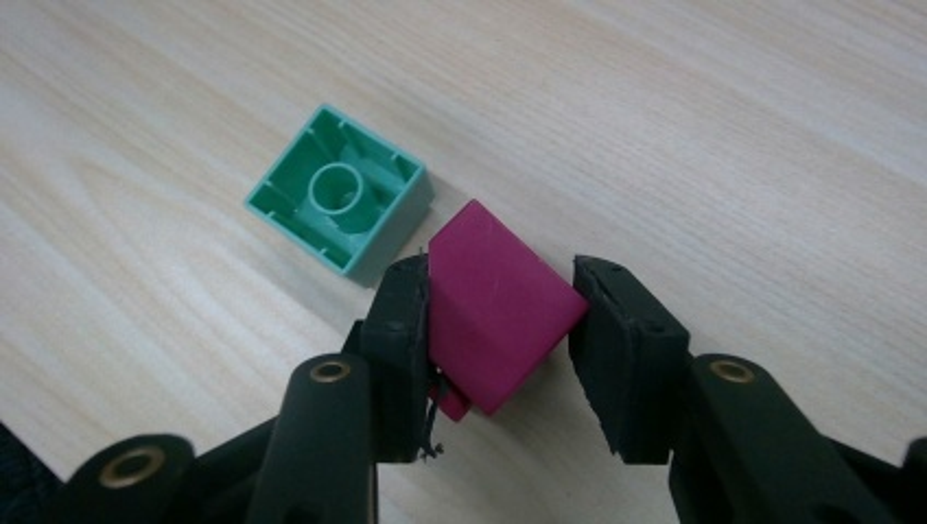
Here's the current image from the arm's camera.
**Question:** check: width of the magenta block at [506, 308] < 4.6 centimeters? True or false?
**Answer:** true

